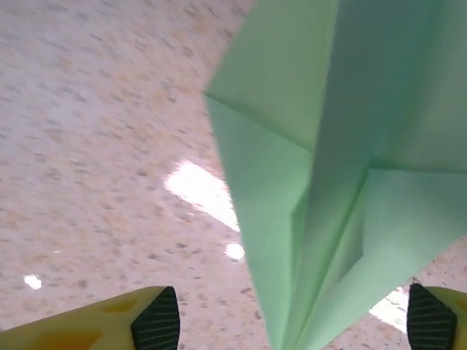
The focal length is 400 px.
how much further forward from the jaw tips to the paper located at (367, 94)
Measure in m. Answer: 0.065 metres
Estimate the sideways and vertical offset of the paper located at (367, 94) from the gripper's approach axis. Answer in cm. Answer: 2.5 centimetres right / 3.1 centimetres up
